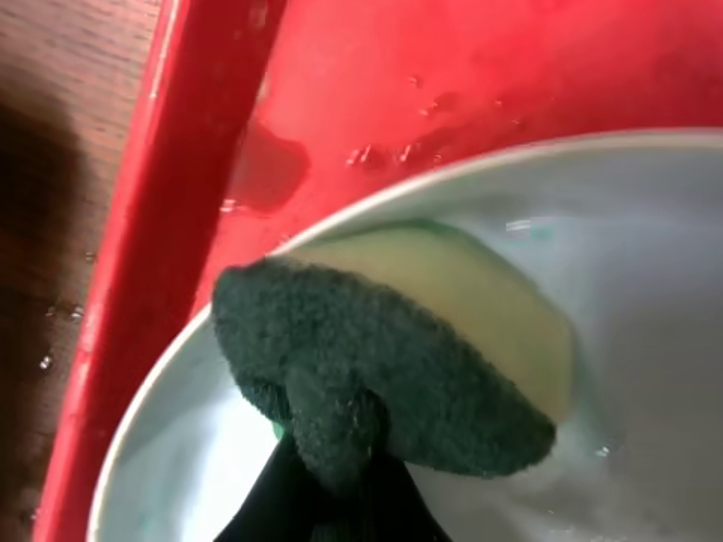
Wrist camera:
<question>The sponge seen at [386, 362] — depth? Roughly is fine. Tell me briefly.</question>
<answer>That's 7 centimeters.</answer>
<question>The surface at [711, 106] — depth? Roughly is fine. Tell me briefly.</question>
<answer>That's 8 centimeters.</answer>
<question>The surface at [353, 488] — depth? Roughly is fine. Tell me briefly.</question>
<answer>That's 7 centimeters.</answer>
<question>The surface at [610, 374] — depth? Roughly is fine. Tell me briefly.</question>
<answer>That's 9 centimeters.</answer>
